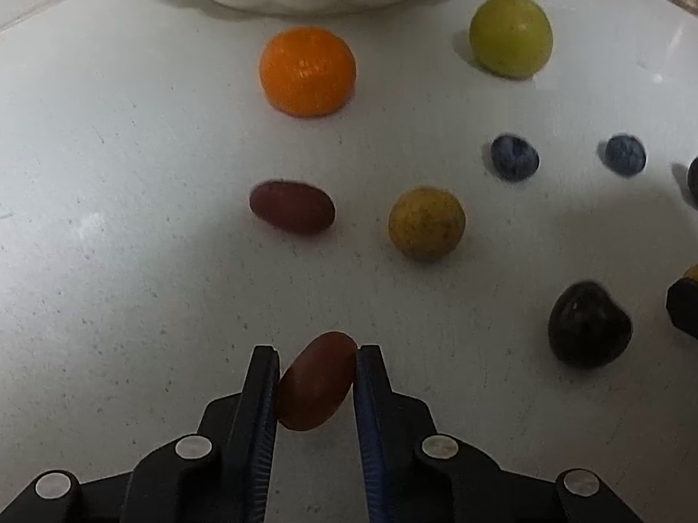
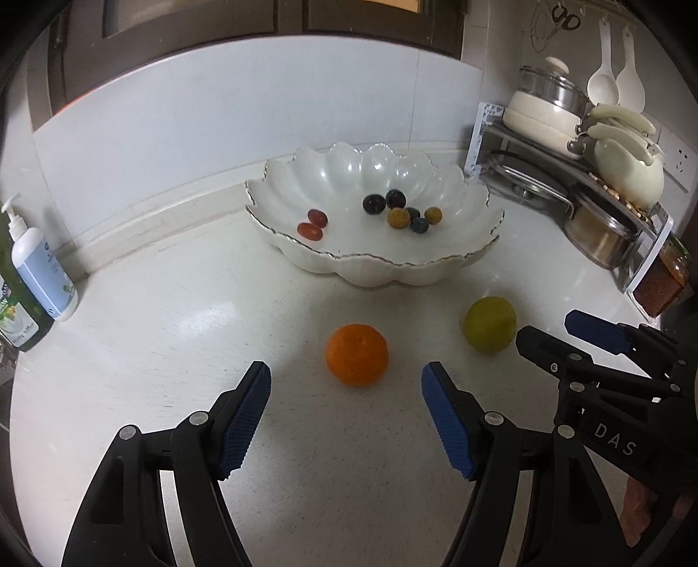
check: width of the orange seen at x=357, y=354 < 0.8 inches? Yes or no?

no

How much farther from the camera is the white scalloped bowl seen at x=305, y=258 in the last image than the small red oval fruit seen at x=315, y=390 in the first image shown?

4.3 inches

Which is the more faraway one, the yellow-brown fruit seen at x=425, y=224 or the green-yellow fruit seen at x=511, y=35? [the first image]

the green-yellow fruit

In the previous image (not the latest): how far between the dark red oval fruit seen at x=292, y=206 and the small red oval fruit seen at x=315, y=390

3.1 inches

